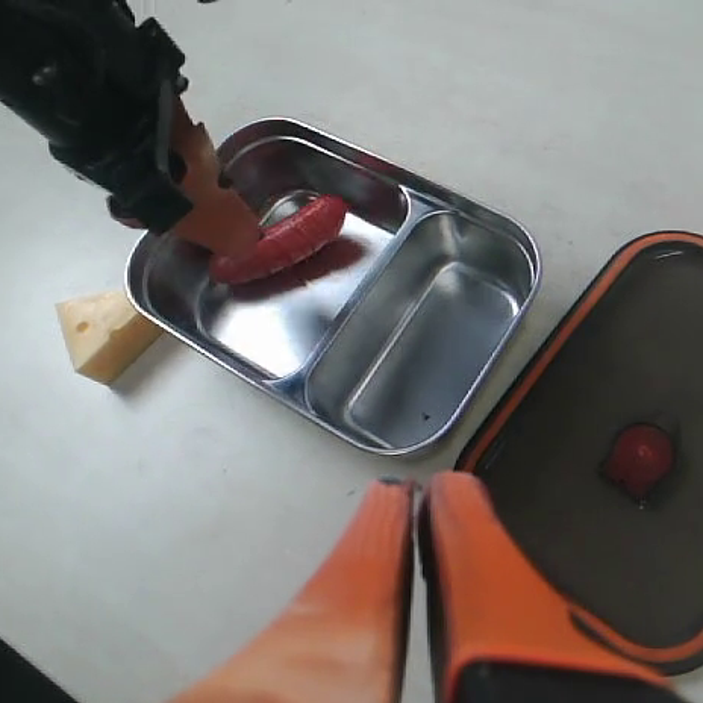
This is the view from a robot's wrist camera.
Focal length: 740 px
(1) A sideways reach starts at the red sausage and ends at the dark lid. Which image direction is that, right or left?
Solution: Right.
(2) If the red sausage were packed so it is in the same image column as the yellow cheese, would that mean pushing it right?
Solution: No.
(3) Would a person facing the camera see the yellow cheese to the left of the dark lid?
Solution: No.
(4) Ranking the objects by how close they appear to the image's bottom edge, closest first, does the dark lid rank above the red sausage?
Solution: Yes.
